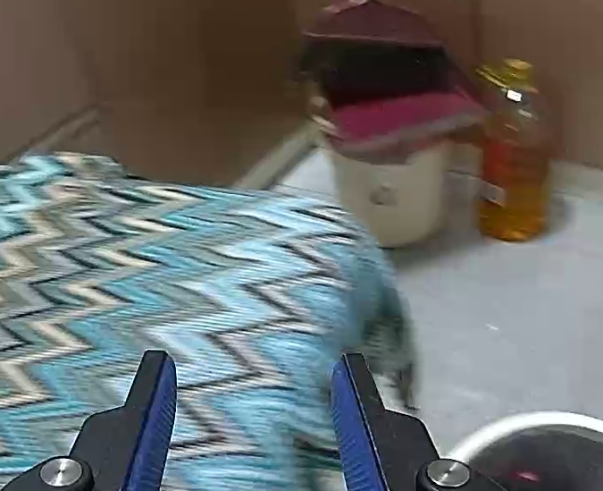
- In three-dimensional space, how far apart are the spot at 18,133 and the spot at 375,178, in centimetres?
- 61.5 cm
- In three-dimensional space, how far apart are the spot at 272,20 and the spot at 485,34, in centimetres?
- 47.8 cm
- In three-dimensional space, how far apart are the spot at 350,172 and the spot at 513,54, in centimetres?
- 43.3 cm
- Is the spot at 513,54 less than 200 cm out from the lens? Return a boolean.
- true
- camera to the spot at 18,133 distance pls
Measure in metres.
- 0.730 m
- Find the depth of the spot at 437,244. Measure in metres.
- 1.094 m
